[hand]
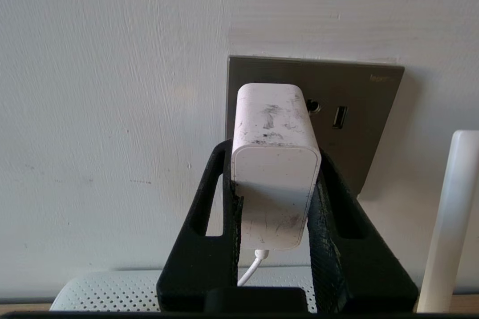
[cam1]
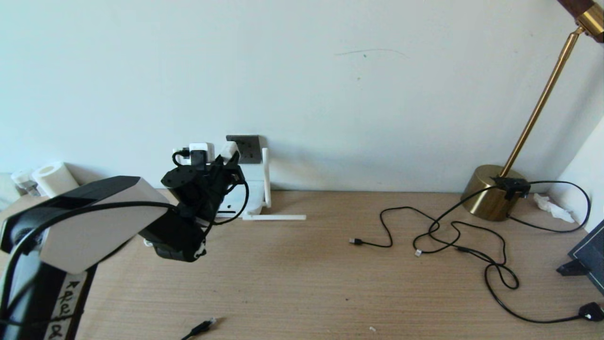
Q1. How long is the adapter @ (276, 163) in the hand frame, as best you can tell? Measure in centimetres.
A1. Maybe 7.2 centimeters.

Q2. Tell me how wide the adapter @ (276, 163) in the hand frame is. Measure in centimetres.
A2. Maybe 3.0 centimeters.

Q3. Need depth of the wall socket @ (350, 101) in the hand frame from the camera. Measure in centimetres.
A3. Estimated at 14.6 centimeters.

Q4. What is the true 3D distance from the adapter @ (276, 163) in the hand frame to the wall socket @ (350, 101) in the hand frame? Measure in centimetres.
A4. About 7.1 centimeters.

